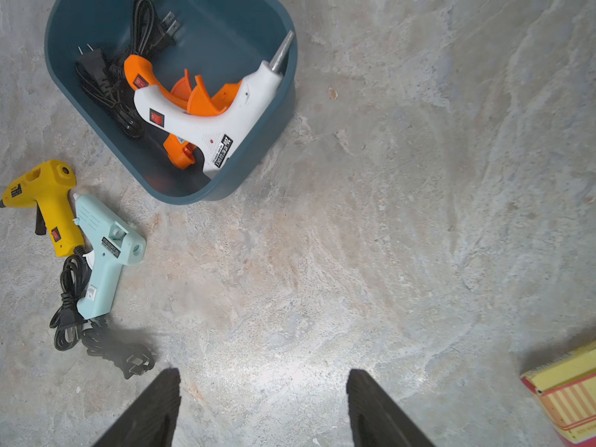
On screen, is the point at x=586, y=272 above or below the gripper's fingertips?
above
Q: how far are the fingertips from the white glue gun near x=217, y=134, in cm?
18.3 centimetres
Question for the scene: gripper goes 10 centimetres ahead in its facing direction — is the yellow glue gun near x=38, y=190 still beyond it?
yes
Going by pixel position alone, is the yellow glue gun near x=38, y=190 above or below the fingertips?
above
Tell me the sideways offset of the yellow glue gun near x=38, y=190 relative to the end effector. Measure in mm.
left by 287 millimetres
